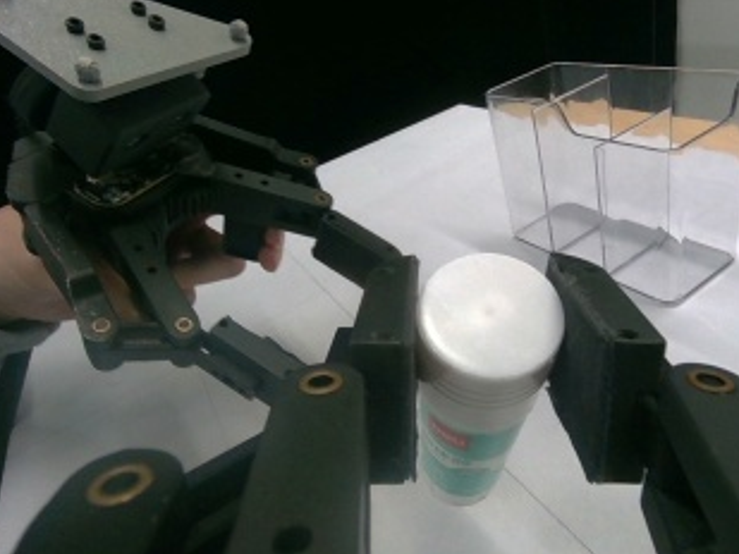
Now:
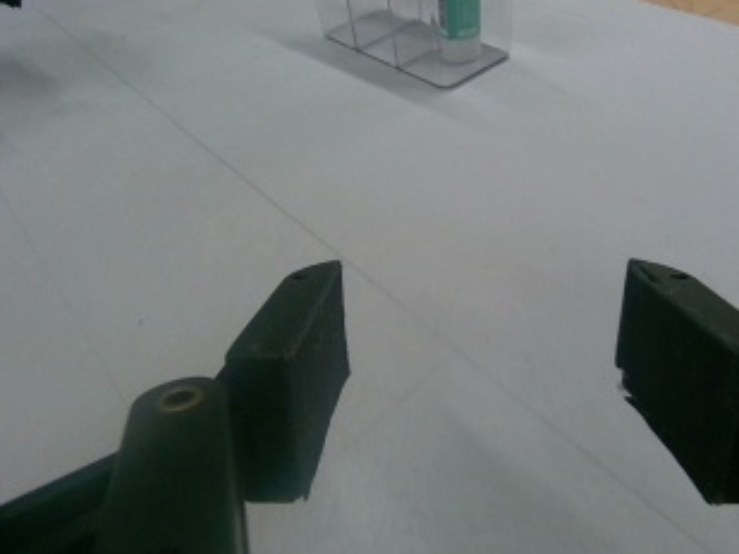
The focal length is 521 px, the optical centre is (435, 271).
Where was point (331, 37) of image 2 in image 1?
[520, 237]
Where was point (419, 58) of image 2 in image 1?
[631, 263]
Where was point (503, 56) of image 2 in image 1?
[729, 259]
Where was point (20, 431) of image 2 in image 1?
out of view
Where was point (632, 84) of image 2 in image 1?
out of view
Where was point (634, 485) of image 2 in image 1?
out of view
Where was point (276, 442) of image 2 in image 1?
on the gripper
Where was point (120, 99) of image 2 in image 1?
[321, 309]
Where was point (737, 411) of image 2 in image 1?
on the gripper
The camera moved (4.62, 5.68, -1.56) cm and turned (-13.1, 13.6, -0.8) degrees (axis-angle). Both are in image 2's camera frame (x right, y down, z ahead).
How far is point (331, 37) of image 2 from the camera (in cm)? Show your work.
In image 1: (520, 237)
Lens distortion: small
Without the rotation = (520, 237) rotated by (13.1, -13.6, 0.8) degrees = (397, 114)
Parallax in y = 114 − 37 = 77 px
Pixels from centre = 114 − 271 = -157 px
Depth = (focal length × move down − pixels from centre × move ahead) / parallax = (521 × 5.68 − (-157) × (-1.56)) / 77 = (2959.28 − 244.92) / 77 = 2714.36 / 77 = 35.3 cm
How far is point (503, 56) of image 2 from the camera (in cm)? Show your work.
In image 1: (729, 259)
Lens distortion: small
Without the rotation = (729, 259) rotated by (13.1, -13.6, 0.8) degrees = (589, 147)
Parallax in y = 147 − 56 = 91 px
Pixels from centre = 147 − 271 = -124 px
Depth = (focal length × move down − pixels from centre × move ahead) / parallax = (521 × 5.68 − (-124) × (-1.56)) / 91 = (2959.28 − 193.44) / 91 = 2765.84 / 91 = 30.4 cm
